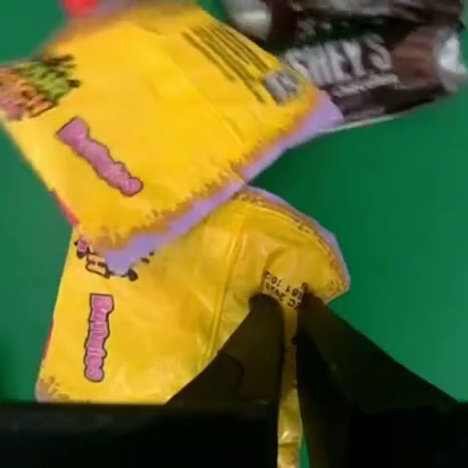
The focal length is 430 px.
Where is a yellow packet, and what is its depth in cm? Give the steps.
Location: (145, 321)
Edge pixels: (50, 335), (342, 259)
Apparent size = sqrt((342 - 50)**2 + (335 - 259)**2) = 302 px
True size ~ 8.2 cm
Depth = focal length * true size / apparent size = 430 * 8.2 / 302 = 11.7 cm
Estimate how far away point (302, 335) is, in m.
0.083
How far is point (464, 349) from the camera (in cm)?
16.1
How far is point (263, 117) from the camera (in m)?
0.117
